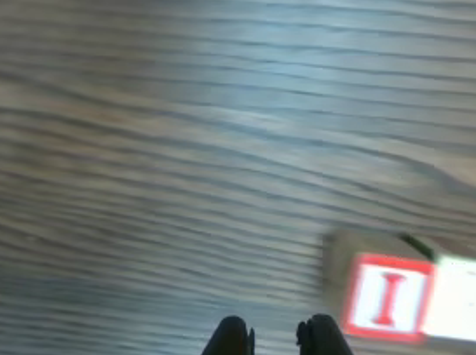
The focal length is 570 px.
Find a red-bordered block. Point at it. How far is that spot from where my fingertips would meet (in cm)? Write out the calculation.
Where the fingertips would meet: pixel (263, 347), depth: about 9.5 cm
Red-bordered block: pixel (393, 279), depth: about 19.7 cm
Ahead = object depth - fingertip depth = 19.7 - 9.5 = 10.2 cm
Right of the fingertips: about 4.4 cm
Down from the fingertips: about 1.2 cm
Straight-line distance = sqrt(ahead^2 + right^2 + down^2) = sqrt(10.2^2 + 4.4^2 + 1.2^2) = 11.2 cm
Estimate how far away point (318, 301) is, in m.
0.226
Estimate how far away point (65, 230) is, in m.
0.206
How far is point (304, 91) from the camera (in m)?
0.214
